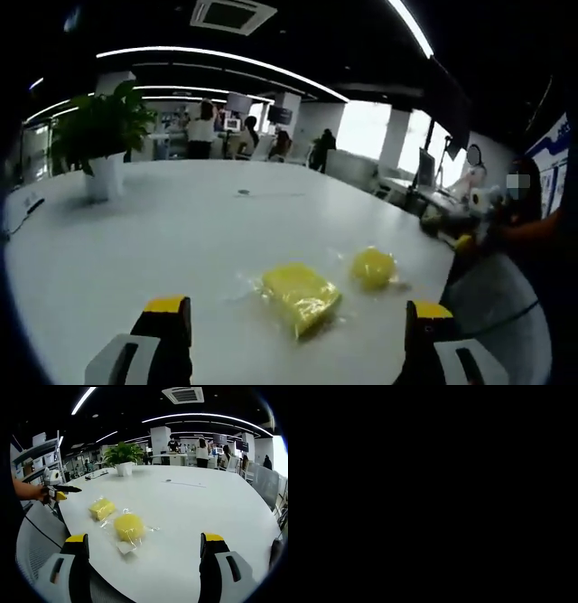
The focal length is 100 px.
1. please estimate depth for the spot at (179,432)
Use m. Use a full sentence.
In this image, the depth of the spot at (179,432) is roughly 4.94 m.
2. Depth of the round yellow block at (129,526) from the viewer? Use m. Use a full sentence.
From where the picture was taken, the round yellow block at (129,526) is about 0.23 m away.
3. Camera-to-potted plant at (122,459) range? Use m. Use a full sentence.
The distance from the camera to the potted plant at (122,459) is 0.78 m.
